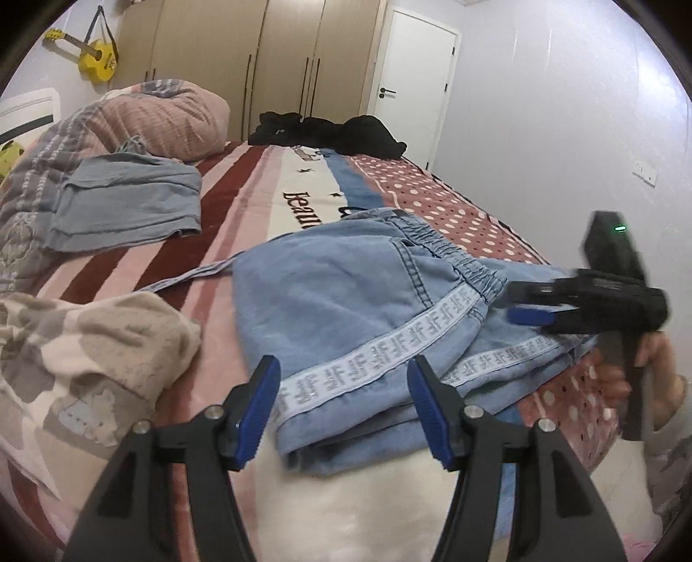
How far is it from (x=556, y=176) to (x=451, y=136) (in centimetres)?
140.4

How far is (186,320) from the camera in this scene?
0.570ft

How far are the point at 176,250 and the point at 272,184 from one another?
0.315 metres

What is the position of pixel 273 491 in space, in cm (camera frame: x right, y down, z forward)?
(-4.2, 12.0, 12.1)

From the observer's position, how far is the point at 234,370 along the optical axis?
7.19 inches

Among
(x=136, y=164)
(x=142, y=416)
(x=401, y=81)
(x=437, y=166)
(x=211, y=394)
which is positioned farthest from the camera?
(x=437, y=166)

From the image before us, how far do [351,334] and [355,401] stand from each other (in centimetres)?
5.1

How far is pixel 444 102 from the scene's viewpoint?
222.7 cm

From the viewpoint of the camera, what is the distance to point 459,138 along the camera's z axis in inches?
85.26

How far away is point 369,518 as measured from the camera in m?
0.114

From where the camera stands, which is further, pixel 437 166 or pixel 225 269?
pixel 437 166

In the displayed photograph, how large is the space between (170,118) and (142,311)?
688 mm

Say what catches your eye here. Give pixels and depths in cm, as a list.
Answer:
- bed (242, 181): 55.0 cm
- pants (346, 298): 20.2 cm

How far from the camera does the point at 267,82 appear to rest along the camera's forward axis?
56.15 inches

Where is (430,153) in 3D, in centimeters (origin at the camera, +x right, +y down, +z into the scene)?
(99.1, -159.1, 264.5)

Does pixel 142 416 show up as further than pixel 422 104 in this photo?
No

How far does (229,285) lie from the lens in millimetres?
256

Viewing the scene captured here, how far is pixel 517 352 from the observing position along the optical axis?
203mm
